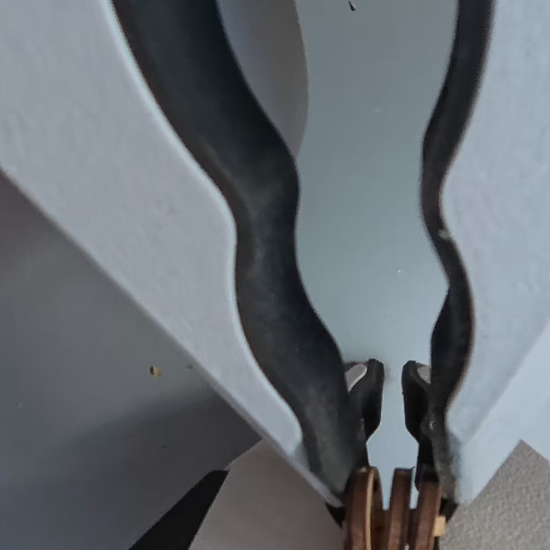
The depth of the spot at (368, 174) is 16.3 cm.
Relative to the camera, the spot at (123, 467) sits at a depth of 13.6 cm.
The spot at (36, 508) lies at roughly 13.1 cm from the camera.
